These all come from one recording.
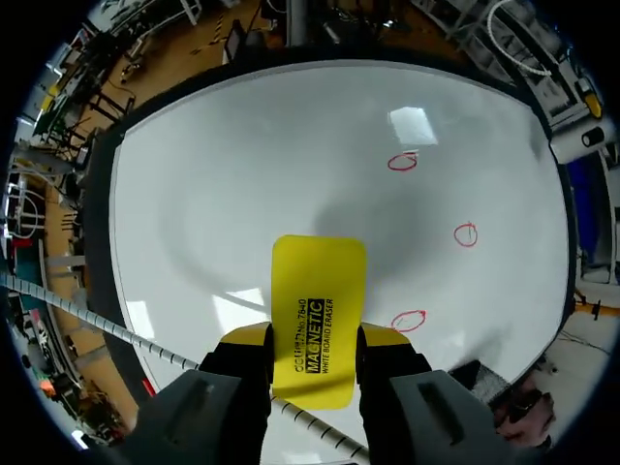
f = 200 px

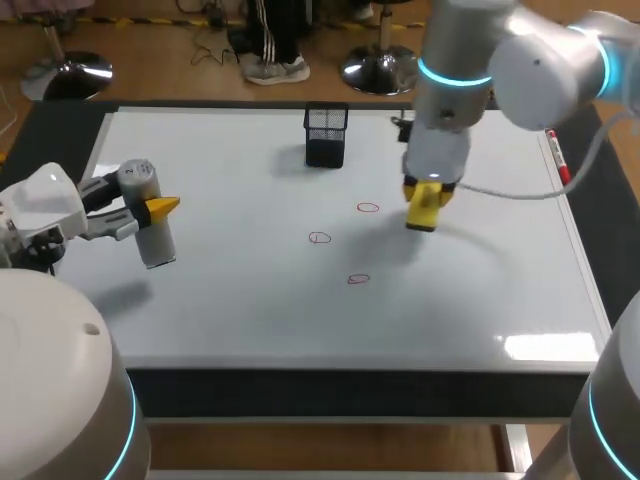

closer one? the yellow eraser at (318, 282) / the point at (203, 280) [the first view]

Of the yellow eraser at (318, 282) and the point at (203, 280), the lower depth value goes to the yellow eraser at (318, 282).

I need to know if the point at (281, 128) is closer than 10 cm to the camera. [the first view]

No.

